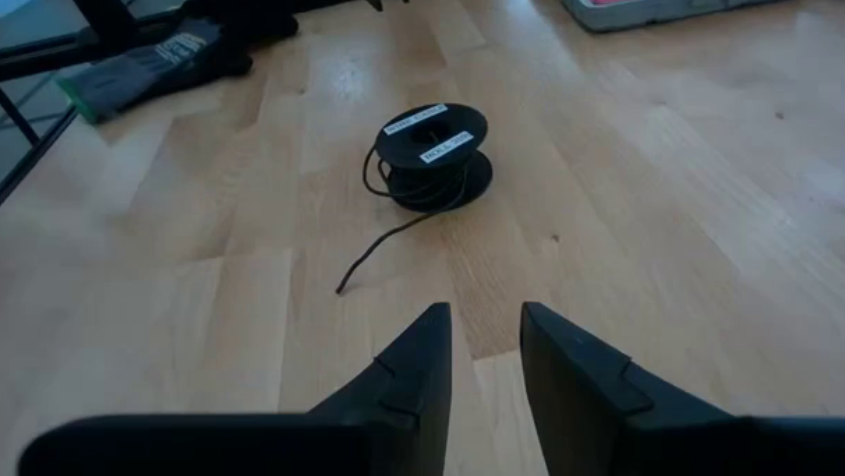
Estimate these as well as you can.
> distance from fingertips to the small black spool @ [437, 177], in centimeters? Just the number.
15.5
